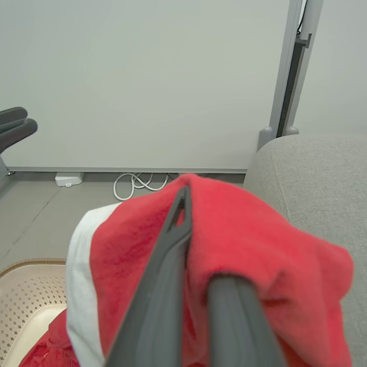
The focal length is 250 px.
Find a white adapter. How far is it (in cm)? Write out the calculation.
Pixel: (69, 179)
Edge pixels: (55, 179), (82, 179)
Span in pixels = 82 - 55 = 27 px
Actual span ≈ 9.6 cm
Distance = focal length · actual span / span in pixels = 250 · 9.6 / 27 = 88.9 cm
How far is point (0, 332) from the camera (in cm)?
46.4
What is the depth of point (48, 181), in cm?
95.8
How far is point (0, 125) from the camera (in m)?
0.178
